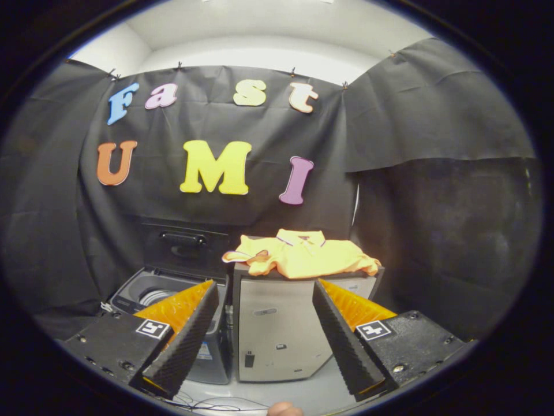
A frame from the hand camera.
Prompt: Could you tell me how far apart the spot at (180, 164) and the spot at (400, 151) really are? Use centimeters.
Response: Around 103.7 cm.

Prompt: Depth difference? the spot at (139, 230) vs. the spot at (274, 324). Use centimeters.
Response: About 44.5 cm further away.

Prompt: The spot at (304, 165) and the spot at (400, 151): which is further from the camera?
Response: The more distant is the spot at (304, 165).

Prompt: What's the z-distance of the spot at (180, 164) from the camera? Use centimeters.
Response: It's roughly 86.7 cm from the lens.

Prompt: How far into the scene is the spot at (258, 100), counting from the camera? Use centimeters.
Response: Its depth is about 89.7 cm.

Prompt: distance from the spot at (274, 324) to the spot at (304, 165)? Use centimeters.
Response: roughly 86.0 cm

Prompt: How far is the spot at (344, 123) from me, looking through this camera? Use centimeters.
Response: 97.1 cm from the camera.

